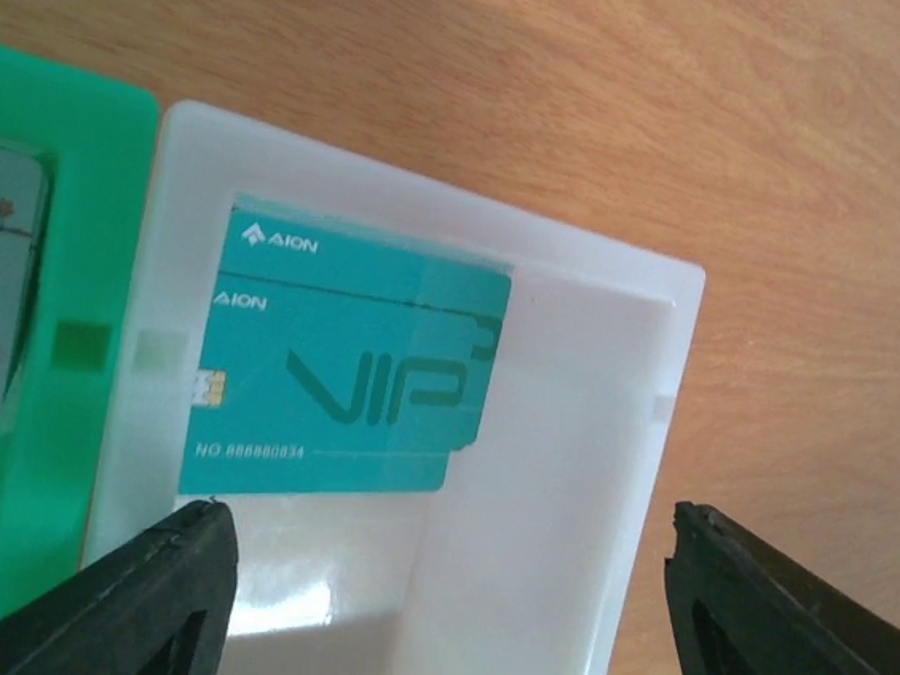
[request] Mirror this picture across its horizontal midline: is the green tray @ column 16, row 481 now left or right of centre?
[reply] Left
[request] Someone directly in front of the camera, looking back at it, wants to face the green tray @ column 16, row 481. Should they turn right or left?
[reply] Right
